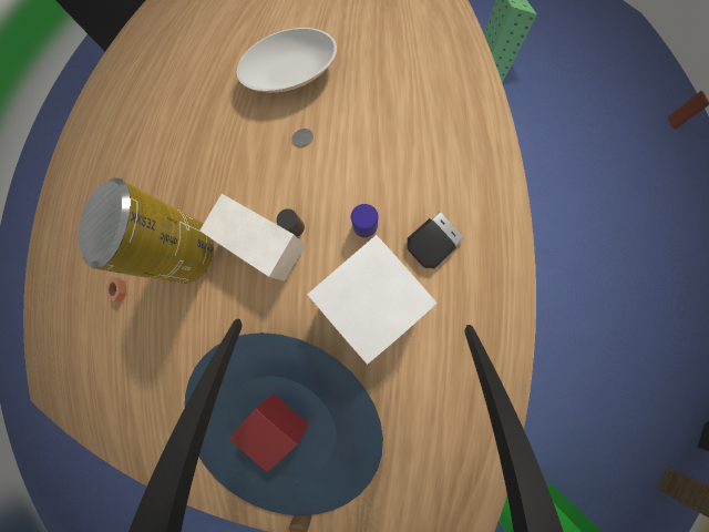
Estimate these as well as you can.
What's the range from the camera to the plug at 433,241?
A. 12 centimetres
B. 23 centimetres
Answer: B
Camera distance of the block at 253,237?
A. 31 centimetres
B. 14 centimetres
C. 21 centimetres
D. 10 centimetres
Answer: C
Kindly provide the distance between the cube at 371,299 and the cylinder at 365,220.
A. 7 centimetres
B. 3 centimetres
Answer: A
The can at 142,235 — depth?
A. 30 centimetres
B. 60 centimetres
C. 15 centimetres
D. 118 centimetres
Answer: C
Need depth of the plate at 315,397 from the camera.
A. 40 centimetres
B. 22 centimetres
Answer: B
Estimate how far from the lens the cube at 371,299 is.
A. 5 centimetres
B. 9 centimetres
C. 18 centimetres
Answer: C
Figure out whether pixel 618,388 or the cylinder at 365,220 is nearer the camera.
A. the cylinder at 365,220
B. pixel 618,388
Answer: A
